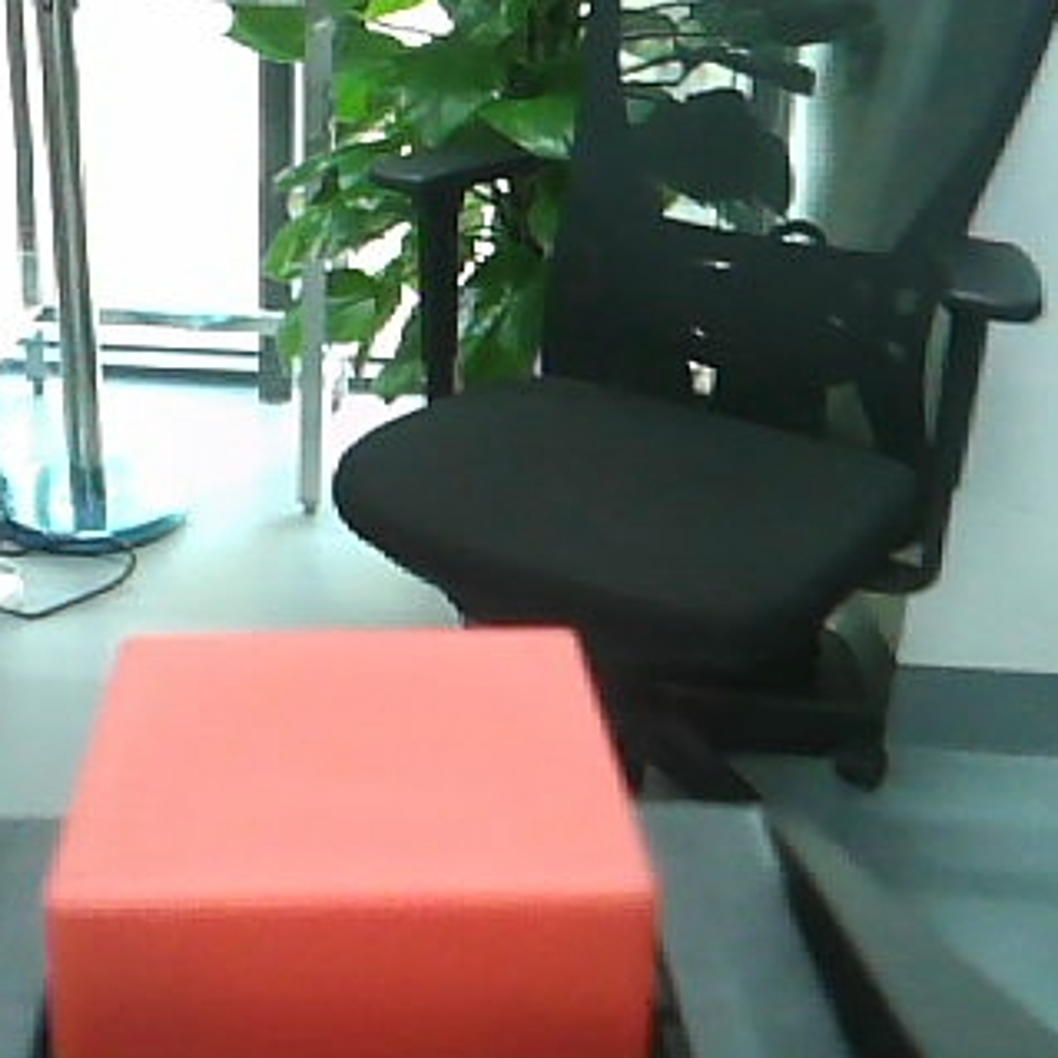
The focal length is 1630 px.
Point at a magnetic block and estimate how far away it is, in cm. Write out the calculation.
Location: (349, 907)
Opposite edges: (54, 976), (651, 976)
Size in pixels = 651 - 54 = 597 px
True size ≈ 3.0 cm
Distance from the camera = focal length * true size / size in pixels = 1630 * 3.0 / 597 = 8.2 cm
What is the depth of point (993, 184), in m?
1.737
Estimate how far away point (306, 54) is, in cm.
230.3
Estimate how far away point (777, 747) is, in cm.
189.5
